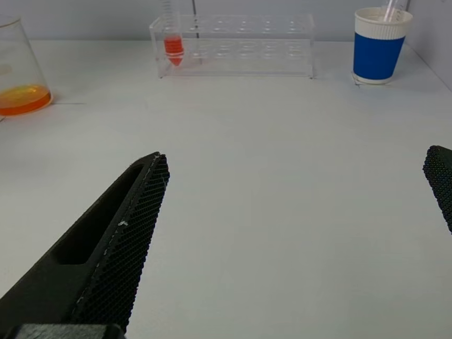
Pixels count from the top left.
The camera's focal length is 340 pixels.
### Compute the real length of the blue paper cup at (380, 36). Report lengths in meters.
~0.109 m

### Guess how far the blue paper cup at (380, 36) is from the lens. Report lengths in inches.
~17.8 in

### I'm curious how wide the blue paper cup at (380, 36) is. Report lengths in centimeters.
~6.4 cm

